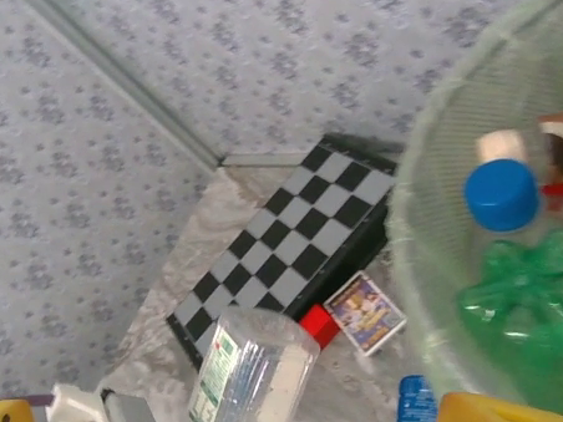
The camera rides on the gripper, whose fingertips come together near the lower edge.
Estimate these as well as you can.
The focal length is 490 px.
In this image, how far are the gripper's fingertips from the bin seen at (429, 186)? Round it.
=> 19 centimeters
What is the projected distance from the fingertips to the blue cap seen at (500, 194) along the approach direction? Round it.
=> 14 centimeters
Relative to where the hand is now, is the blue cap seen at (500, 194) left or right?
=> right
